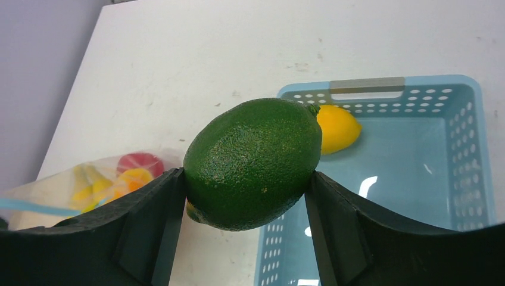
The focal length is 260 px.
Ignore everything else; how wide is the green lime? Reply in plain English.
Something like 7.0 centimetres.
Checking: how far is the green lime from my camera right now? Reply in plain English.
The depth is 11.8 centimetres.
